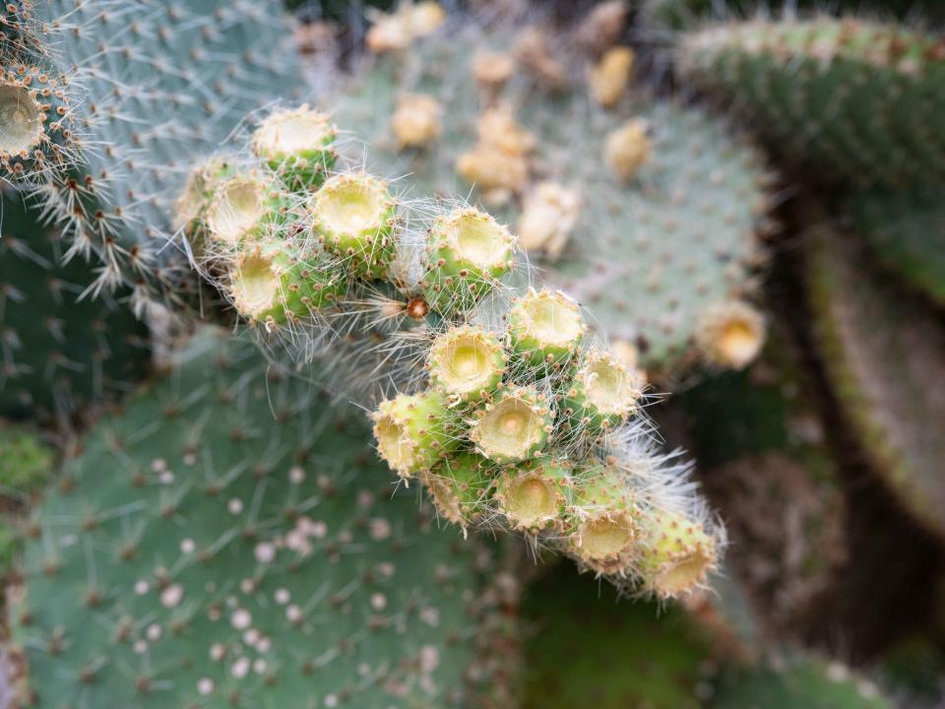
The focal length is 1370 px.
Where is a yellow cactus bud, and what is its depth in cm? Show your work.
Position in the image: (548, 218)
Edge pixels: (535, 251), (563, 185)
Apparent span = sqrt((563 - 535)**2 + (251 - 185)**2) = 72 px
Physical span ~ 3.1 cm
Depth = focal length * physical span / apparent span = 1370 * 3.1 / 72 = 59.0 cm
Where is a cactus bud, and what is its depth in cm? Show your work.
Position in the image: (282, 284)
Edge pixels: (229, 282), (346, 287)
Apparent span = sqrt((346 - 229)**2 + (287 - 282)**2) = 117 px
Physical span ~ 3.6 cm
Depth = focal length * physical span / apparent span = 1370 * 3.6 / 117 = 42.2 cm
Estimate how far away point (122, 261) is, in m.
0.480
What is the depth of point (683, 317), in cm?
58.3
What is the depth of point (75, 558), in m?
0.513
